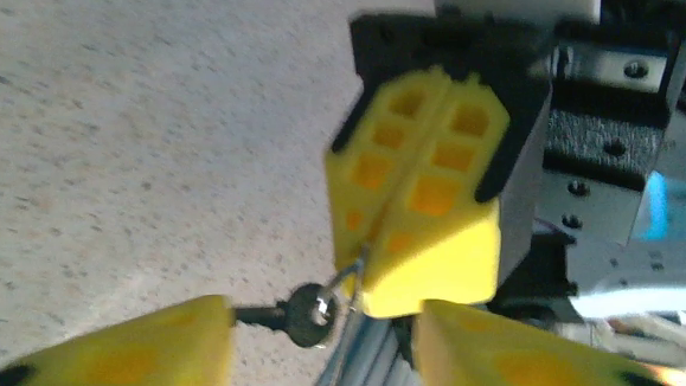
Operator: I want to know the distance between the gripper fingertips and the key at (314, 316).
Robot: 2.1 centimeters
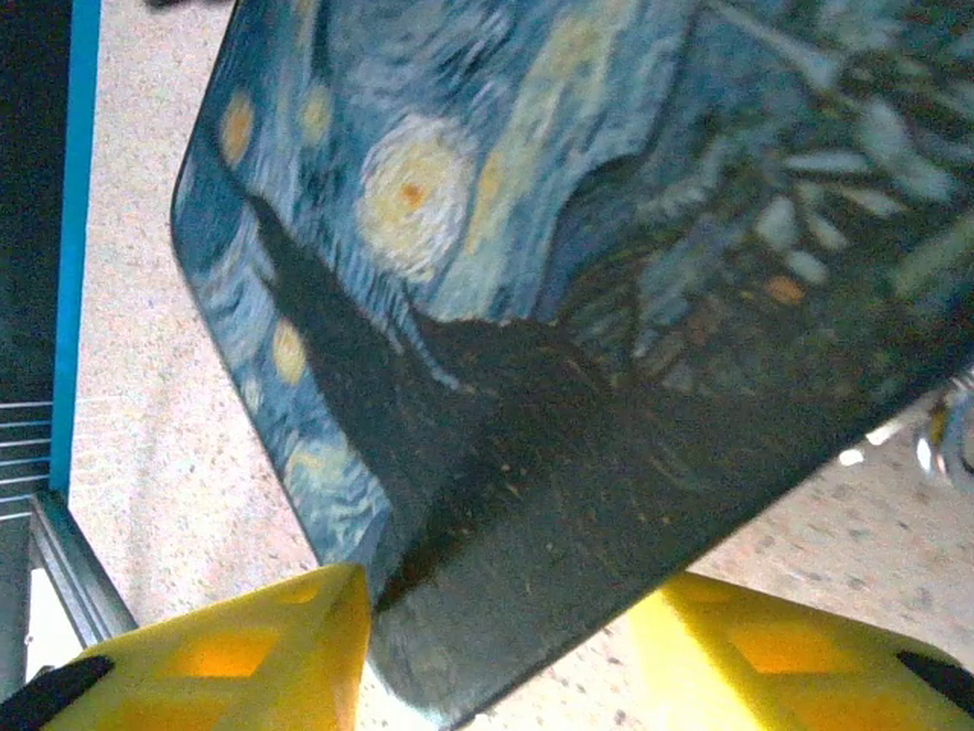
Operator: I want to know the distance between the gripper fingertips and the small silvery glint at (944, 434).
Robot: 8.4 centimeters
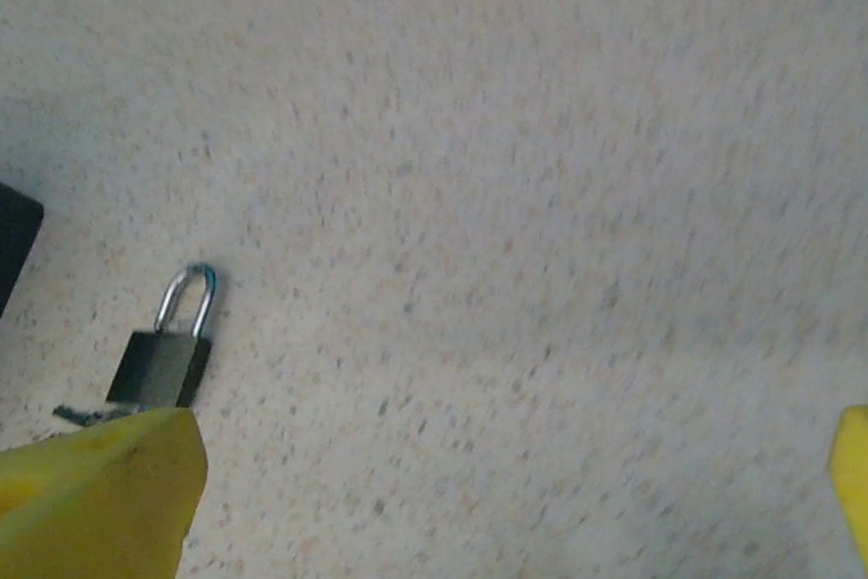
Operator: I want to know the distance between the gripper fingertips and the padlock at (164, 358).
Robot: 19.6 centimeters
